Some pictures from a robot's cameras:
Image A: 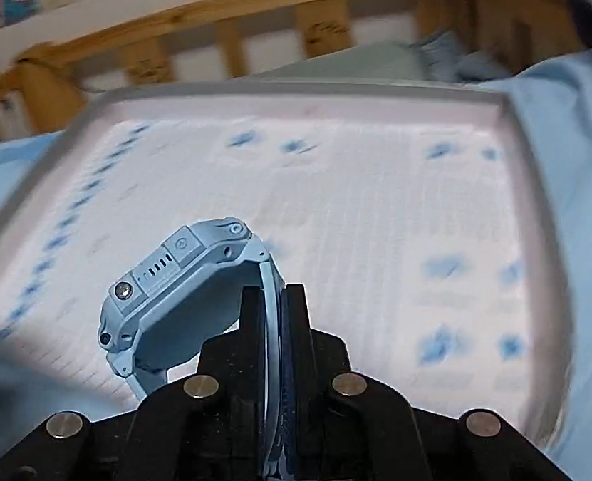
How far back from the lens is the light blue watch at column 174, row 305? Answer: Approx. 12.6 cm.
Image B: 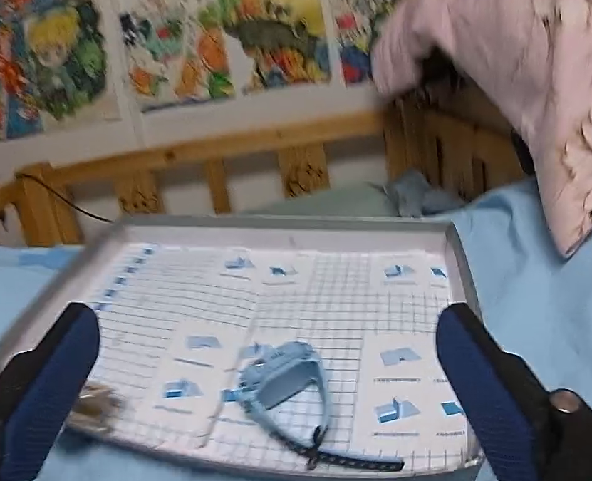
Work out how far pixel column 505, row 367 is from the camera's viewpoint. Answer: Approx. 8.1 cm.
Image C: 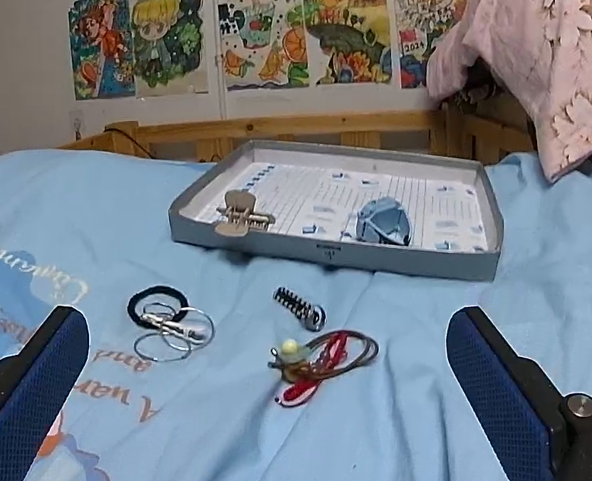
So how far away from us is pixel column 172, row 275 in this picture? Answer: Approx. 43.4 cm.
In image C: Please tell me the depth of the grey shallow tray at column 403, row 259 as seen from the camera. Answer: Approx. 40.0 cm.
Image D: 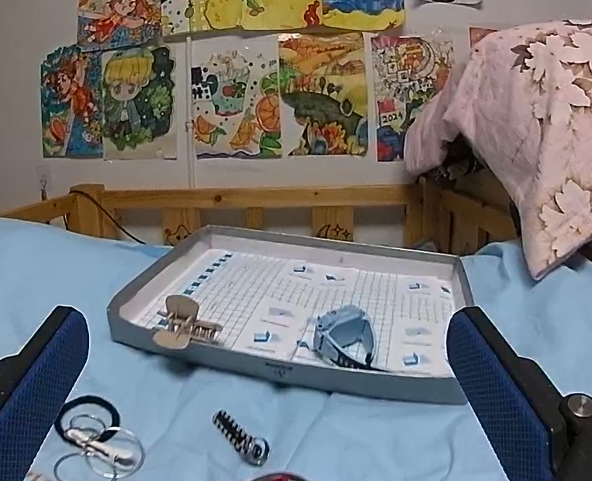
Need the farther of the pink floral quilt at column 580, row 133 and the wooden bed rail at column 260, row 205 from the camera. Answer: The wooden bed rail.
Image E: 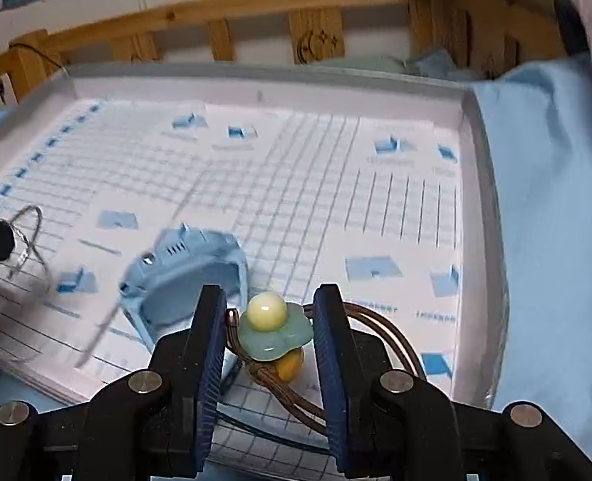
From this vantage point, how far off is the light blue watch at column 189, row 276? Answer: Approx. 17.4 cm.
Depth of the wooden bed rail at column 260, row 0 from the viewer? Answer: Approx. 86.9 cm.
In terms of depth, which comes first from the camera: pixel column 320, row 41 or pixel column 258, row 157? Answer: Pixel column 258, row 157.
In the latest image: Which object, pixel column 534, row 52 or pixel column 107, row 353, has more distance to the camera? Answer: Pixel column 534, row 52.
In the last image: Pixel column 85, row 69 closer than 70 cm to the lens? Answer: Yes.
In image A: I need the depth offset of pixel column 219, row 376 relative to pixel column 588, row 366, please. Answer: Approx. -8.2 cm.
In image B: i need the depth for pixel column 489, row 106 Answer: Approx. 66.5 cm.
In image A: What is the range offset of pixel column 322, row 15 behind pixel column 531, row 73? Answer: Approx. 56.2 cm.
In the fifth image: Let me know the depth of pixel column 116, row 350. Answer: Approx. 19.0 cm.
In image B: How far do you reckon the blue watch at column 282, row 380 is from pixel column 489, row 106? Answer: Approx. 60.7 cm.
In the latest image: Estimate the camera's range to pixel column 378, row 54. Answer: Approx. 94.9 cm.
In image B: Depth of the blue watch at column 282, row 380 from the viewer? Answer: Approx. 26.3 cm.
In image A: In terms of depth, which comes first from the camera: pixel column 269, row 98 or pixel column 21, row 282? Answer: Pixel column 21, row 282.
